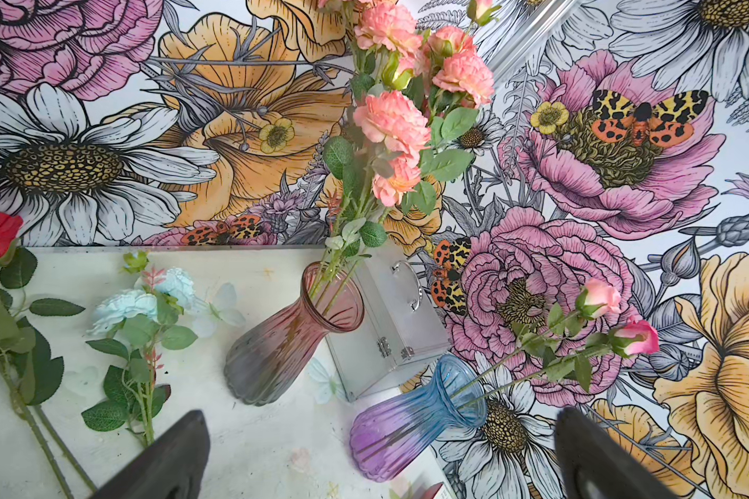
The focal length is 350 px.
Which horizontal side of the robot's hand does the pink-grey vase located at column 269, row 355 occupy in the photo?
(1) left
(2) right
(1)
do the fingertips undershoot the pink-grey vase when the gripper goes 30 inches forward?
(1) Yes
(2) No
(2)
